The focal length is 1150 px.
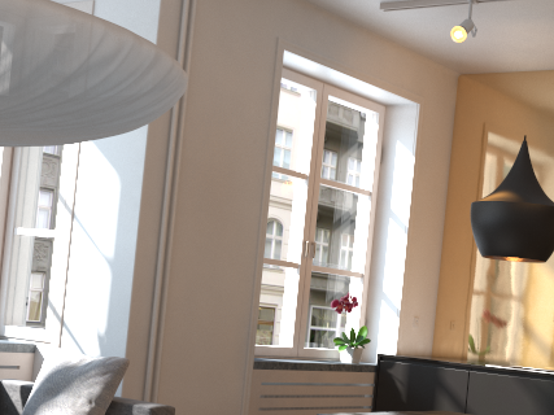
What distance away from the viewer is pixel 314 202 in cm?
690

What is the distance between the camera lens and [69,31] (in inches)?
90.5

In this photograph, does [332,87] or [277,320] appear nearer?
[332,87]

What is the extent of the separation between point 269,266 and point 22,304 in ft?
70.1

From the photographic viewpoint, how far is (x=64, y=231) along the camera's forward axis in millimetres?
5712

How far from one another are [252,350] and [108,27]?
3.88 meters

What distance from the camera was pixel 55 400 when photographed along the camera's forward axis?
4.78 m

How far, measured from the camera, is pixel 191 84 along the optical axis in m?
5.69

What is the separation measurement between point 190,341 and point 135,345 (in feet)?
1.25

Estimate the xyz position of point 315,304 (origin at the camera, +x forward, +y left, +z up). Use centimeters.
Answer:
(5309, -181, -450)

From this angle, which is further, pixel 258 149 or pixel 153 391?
pixel 258 149

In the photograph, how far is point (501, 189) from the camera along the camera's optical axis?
488 centimetres

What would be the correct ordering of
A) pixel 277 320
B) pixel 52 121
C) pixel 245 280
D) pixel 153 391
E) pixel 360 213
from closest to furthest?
pixel 52 121
pixel 153 391
pixel 245 280
pixel 360 213
pixel 277 320

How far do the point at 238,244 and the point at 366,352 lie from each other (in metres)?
1.74

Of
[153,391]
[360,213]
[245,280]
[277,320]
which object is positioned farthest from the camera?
[277,320]

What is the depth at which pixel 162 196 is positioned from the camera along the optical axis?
18.2ft

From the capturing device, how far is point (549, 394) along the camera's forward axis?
6.30 m

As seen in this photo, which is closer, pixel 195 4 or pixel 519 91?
pixel 195 4

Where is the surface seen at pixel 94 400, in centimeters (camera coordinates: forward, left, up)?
(474, 76, -80)

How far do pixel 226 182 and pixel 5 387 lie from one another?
1.51m

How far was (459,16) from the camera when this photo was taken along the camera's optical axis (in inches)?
249

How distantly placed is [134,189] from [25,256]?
89.0 feet

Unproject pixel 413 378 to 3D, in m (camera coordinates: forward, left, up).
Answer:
(6.85, -0.82, -1.03)
